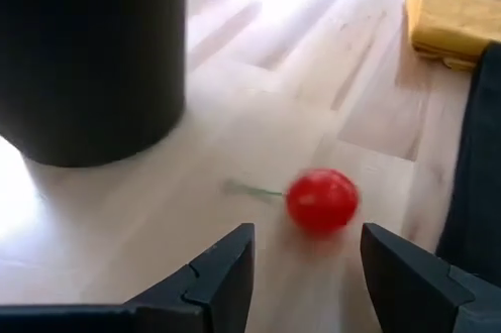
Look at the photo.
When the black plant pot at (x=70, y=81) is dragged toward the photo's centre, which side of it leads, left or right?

right

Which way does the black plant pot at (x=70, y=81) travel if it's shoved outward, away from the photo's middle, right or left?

left

